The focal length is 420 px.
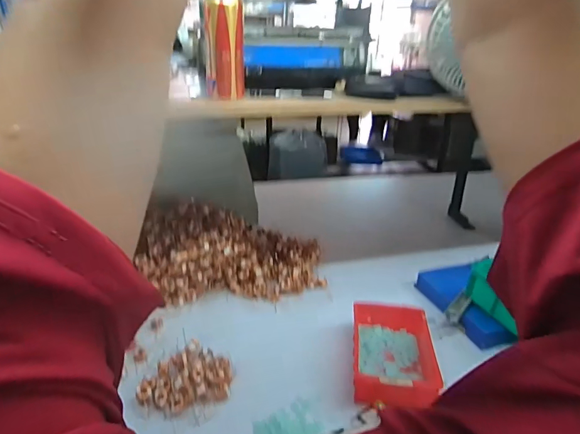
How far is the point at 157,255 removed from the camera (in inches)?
33.52

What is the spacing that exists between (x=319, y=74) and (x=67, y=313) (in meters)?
0.671

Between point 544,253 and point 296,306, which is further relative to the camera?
point 296,306

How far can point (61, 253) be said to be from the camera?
0.138m

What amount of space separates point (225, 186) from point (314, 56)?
0.476 meters

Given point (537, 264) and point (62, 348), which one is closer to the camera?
point (62, 348)

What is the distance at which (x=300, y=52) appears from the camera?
2.379ft

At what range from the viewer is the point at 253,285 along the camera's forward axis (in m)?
0.904

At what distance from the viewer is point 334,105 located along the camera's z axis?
2.279 feet

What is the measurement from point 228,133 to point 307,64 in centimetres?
39.7

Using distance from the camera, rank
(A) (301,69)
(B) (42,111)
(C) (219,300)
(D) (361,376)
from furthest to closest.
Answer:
(C) (219,300), (A) (301,69), (D) (361,376), (B) (42,111)

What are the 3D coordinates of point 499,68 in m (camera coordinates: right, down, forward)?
(0.108, -0.076, 0.217)

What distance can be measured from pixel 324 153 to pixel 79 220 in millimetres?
2718

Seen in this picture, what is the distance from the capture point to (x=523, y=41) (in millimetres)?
205

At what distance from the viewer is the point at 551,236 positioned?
0.201m

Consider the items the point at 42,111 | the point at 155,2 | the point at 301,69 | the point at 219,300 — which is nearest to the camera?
the point at 42,111

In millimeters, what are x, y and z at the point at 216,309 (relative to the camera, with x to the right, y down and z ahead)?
(-152, 191, 869)

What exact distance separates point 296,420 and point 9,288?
581 mm

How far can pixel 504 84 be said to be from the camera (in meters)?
0.218

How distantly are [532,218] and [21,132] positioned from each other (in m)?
0.221

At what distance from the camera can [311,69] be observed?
0.727 m

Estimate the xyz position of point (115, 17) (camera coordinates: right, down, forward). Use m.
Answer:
(-0.064, -0.073, 0.154)
